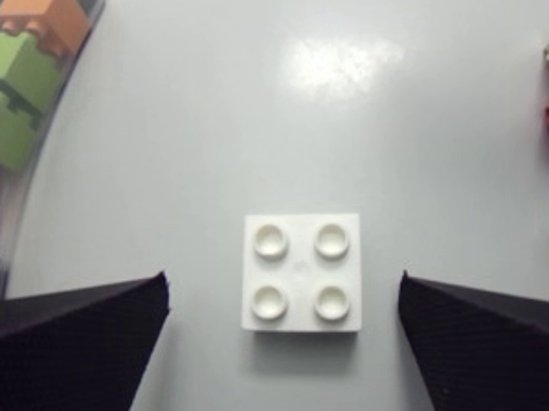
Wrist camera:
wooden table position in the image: No wooden table in view
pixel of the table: 318,44
